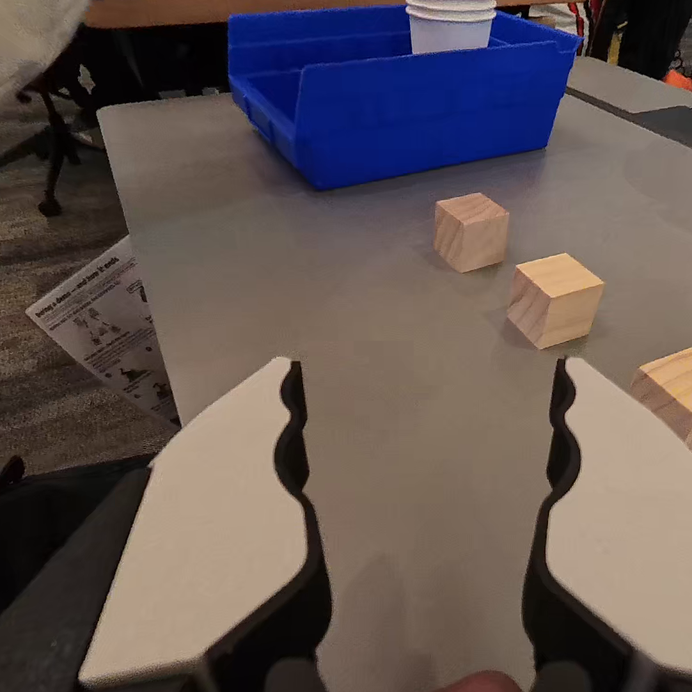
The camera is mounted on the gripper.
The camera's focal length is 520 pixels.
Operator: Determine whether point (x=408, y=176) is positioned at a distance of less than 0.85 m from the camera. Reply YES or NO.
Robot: YES
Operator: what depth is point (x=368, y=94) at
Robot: 0.450 m
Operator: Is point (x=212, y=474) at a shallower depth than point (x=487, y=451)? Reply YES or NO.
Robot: YES
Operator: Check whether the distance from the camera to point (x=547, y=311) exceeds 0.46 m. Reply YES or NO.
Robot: NO
